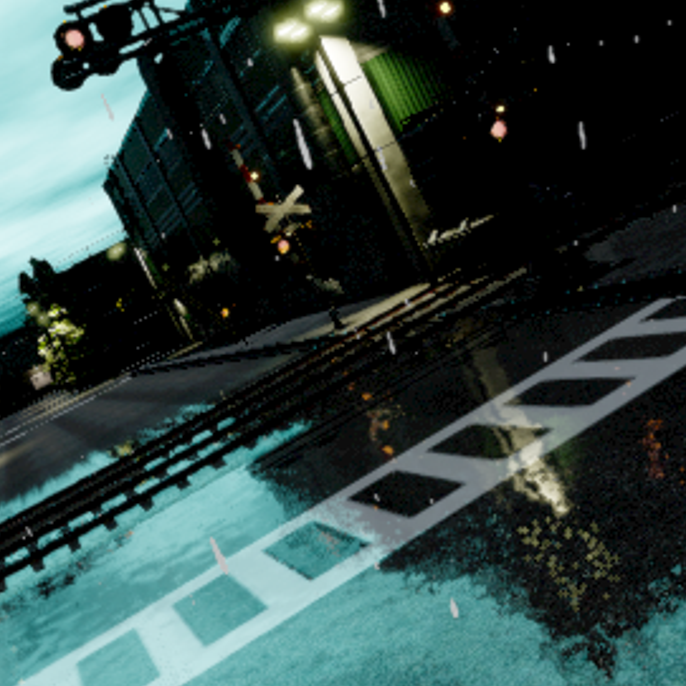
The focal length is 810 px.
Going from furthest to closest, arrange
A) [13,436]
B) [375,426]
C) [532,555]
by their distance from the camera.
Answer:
[13,436]
[375,426]
[532,555]

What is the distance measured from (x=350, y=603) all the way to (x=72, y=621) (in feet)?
17.8

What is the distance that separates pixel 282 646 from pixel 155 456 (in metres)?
13.5

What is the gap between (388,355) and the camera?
18.7 meters

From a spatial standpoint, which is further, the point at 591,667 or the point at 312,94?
the point at 312,94

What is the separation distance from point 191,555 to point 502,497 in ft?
16.9

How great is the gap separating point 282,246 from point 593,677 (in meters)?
22.8

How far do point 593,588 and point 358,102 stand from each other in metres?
23.9

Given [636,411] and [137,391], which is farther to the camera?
[137,391]

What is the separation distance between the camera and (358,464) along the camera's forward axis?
1287cm

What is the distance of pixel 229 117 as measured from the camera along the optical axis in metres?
37.7

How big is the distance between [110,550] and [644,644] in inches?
427

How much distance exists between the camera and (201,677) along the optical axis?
26.5ft

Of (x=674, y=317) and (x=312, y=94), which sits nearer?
(x=674, y=317)

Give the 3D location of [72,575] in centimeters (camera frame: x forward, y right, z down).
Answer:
(1396, -493, 421)

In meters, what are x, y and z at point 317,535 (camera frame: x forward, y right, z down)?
(10.59, -0.41, 2.51)

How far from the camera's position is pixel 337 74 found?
92.2 ft

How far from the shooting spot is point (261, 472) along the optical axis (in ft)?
49.6

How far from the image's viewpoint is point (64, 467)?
29.3 meters

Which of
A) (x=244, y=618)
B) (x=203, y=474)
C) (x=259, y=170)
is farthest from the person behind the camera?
(x=259, y=170)

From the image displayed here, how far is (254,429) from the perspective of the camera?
680 inches

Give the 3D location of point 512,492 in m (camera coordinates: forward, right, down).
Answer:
(9.29, 1.77, 1.65)

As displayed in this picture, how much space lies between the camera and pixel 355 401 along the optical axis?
17418 millimetres
